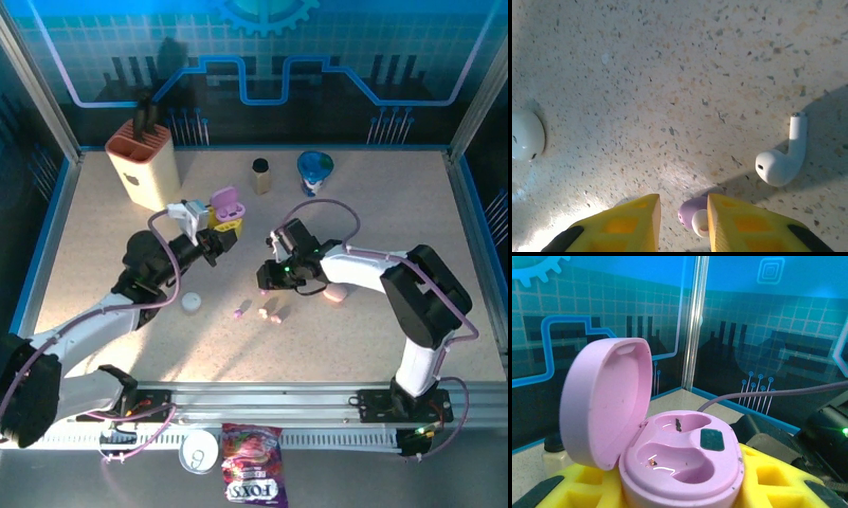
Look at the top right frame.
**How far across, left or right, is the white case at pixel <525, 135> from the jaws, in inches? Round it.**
left by 5

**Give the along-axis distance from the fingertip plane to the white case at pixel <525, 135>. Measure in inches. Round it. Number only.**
3

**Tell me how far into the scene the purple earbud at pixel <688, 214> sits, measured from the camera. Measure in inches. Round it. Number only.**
4

